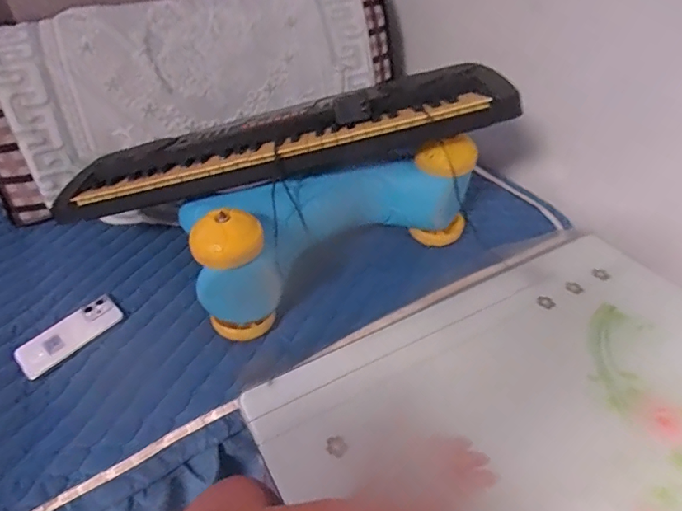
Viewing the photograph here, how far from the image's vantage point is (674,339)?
0.744 meters

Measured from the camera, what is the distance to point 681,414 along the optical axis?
2.090ft

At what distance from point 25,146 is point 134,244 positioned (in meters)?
0.261

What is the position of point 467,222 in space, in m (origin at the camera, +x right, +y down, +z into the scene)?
(0.238, -0.062, 0.921)

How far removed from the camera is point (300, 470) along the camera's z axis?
565 millimetres

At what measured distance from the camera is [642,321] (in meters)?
0.763

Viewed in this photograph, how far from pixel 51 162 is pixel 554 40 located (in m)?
1.163

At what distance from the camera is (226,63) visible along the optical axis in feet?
3.375

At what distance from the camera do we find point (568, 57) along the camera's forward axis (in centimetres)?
115.8

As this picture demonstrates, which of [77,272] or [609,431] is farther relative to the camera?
[77,272]

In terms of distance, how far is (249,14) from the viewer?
105.2 cm

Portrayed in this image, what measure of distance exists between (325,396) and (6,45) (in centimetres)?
82.9

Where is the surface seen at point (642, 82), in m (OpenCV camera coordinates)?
(0.644, -0.373, 1.063)

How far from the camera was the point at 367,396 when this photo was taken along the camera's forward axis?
0.638m

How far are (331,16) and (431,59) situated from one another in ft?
1.208

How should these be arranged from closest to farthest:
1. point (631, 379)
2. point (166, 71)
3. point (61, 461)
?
point (61, 461) → point (631, 379) → point (166, 71)

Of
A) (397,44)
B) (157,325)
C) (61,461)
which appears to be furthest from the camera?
(397,44)

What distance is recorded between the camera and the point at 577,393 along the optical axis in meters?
0.642

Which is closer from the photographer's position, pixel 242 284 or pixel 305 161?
pixel 242 284

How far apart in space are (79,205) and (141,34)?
0.448m

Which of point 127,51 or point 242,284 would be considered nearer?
point 242,284

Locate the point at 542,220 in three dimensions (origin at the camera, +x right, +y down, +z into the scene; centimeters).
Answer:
(40.5, -7.1, 99.0)

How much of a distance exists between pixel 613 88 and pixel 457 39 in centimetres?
41.3
